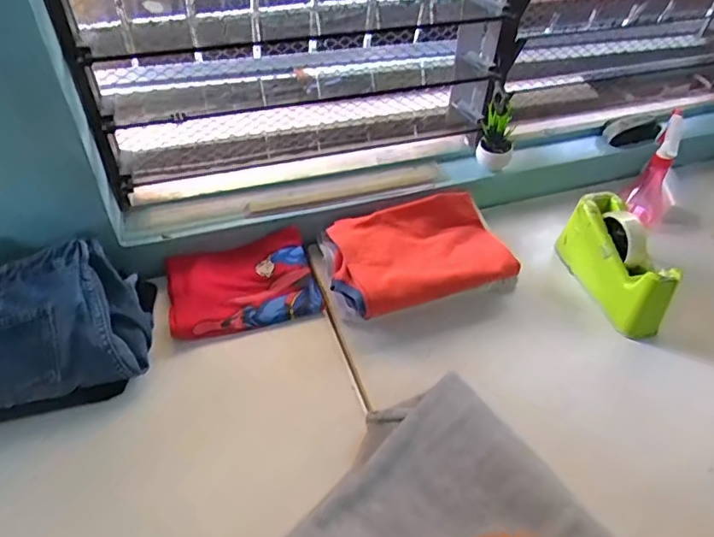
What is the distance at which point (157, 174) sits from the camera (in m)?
0.849

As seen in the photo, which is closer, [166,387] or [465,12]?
[166,387]

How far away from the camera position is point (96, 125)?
69.2 centimetres

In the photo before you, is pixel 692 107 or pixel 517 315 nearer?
pixel 517 315

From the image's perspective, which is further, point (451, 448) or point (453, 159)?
point (453, 159)

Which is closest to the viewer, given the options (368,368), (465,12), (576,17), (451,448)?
(451,448)

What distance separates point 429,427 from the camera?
0.586 metres

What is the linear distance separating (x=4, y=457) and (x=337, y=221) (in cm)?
57.8

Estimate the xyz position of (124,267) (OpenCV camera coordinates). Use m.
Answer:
(-0.329, -0.002, 0.752)

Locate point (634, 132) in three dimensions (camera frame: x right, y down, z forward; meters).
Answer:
(0.518, -0.252, 0.992)

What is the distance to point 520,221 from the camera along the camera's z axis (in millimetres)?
1030

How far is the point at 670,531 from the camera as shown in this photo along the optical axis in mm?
632

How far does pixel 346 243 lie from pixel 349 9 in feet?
1.641

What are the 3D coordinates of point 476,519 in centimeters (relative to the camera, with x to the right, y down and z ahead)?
(11.9, 25.1, 53.3)

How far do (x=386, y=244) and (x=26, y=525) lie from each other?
0.623 meters

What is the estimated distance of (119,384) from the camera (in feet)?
2.139

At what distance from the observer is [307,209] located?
33.20 inches

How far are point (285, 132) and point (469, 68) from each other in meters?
0.330

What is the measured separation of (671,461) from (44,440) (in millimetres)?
833

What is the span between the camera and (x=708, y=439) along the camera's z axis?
63.9cm

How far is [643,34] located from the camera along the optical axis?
105.4 cm

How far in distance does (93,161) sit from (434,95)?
59.7cm

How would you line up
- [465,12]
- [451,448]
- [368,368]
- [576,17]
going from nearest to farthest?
[451,448] < [368,368] < [465,12] < [576,17]
